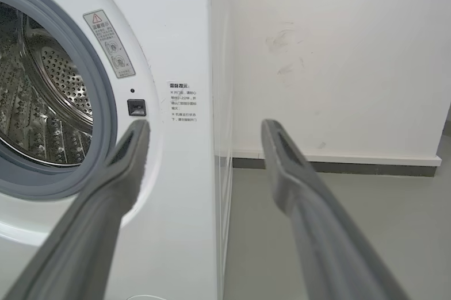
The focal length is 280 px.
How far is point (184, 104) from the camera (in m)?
0.332
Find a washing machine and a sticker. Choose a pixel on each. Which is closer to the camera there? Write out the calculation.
Washing machine: at (25, 29), depth ~ 76.2 cm
Sticker: at (96, 18), depth ~ 32.8 cm
Comparison: 32.8 < 76.2
Closer to the camera: sticker
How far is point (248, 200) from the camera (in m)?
0.916
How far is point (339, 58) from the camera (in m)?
0.872
